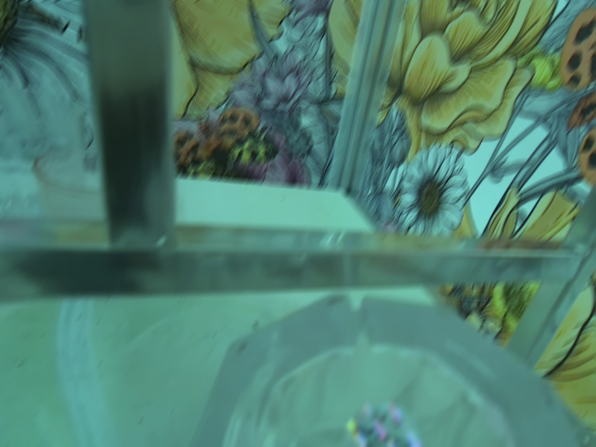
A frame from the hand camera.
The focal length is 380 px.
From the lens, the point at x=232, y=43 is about 53.0 cm away.
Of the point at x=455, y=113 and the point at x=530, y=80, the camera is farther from the point at x=455, y=113.
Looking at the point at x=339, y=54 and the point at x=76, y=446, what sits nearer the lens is the point at x=76, y=446.
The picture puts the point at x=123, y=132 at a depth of 7.7 cm.
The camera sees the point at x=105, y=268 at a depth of 8.7 cm.
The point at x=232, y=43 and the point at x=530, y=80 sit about 35.8 cm from each other.
